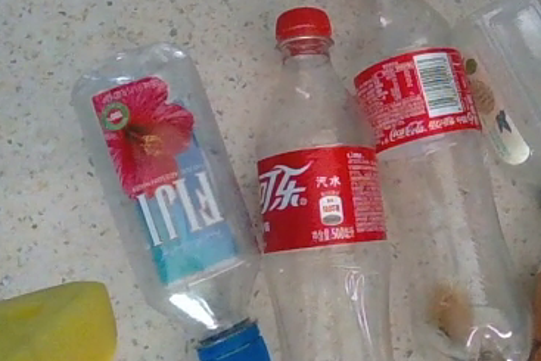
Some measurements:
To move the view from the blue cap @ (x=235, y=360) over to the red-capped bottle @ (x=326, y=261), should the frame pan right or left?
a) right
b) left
a)
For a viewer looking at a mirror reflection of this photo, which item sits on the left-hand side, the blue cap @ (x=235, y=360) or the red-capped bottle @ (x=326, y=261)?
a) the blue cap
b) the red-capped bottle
b)
